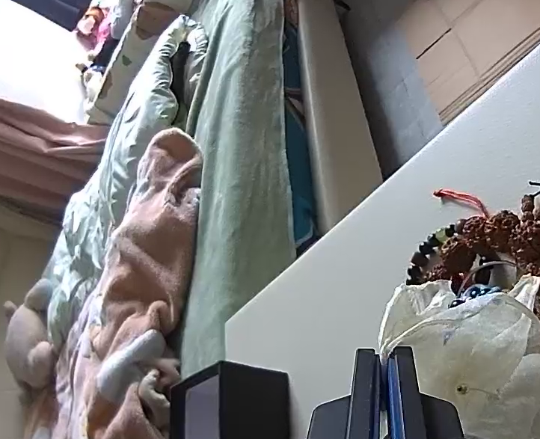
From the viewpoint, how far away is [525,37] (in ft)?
2.529

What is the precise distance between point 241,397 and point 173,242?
1.093 feet

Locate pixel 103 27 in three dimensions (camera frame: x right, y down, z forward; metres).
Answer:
(-0.975, -1.053, 2.309)

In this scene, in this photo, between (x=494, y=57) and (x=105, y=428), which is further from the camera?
(x=494, y=57)

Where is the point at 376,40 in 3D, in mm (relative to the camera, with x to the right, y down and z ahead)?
(293, -532, 1267)

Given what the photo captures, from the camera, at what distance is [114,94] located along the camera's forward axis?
1.918m

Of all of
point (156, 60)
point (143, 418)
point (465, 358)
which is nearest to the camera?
point (465, 358)

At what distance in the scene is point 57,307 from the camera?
52.49 inches

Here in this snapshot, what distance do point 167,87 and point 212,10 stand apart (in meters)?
0.460

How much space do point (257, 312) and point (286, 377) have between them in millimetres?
84

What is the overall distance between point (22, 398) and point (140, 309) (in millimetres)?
1446

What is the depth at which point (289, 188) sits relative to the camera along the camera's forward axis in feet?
2.170

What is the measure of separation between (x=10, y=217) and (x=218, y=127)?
2.126 meters

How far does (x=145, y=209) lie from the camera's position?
666 millimetres

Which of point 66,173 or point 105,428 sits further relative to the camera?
point 66,173

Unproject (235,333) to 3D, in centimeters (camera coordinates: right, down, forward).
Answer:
(-3.6, 10.8, 43.4)

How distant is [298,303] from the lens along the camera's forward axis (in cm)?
35.7

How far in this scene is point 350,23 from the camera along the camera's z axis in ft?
4.774

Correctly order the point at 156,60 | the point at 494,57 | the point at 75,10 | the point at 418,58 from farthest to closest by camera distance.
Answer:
1. the point at 75,10
2. the point at 418,58
3. the point at 156,60
4. the point at 494,57

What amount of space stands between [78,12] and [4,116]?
0.586 m

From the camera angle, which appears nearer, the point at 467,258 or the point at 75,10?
the point at 467,258

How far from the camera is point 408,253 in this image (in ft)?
0.885

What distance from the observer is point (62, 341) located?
53.65 inches
